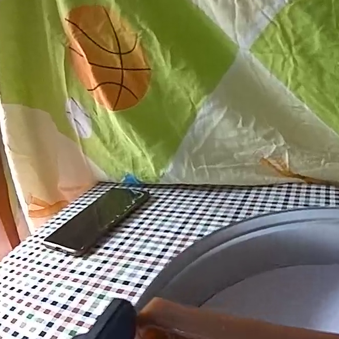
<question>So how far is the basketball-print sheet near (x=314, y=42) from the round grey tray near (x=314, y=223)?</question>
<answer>They're about 234 mm apart.</answer>
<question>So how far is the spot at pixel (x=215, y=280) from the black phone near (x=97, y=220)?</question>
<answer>They're about 214 mm apart.</answer>
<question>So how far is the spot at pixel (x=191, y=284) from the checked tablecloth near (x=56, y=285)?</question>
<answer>They're about 160 mm apart.</answer>
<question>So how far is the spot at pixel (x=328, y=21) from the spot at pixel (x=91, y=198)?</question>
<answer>They're about 417 mm apart.</answer>
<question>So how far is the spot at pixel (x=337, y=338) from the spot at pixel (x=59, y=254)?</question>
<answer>They're about 330 mm apart.</answer>
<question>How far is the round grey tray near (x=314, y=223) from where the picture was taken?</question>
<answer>It's about 238 mm away.</answer>
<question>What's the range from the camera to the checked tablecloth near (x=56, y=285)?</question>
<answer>About 296 mm from the camera.</answer>
